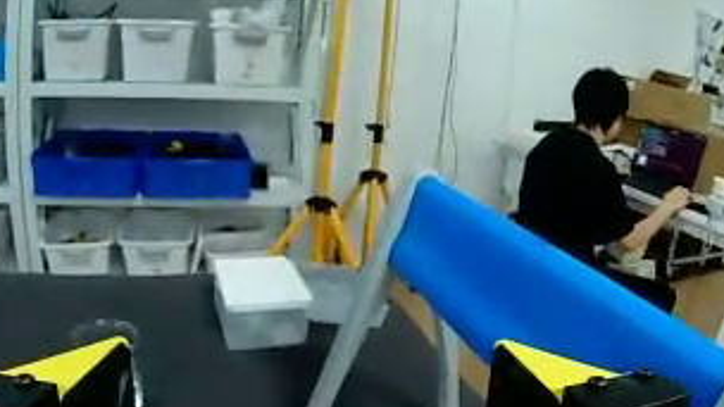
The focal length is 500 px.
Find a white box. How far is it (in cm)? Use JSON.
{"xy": [260, 291], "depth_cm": 58.6}
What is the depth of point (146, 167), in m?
1.741
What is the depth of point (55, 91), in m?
1.671
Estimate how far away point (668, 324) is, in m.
0.146
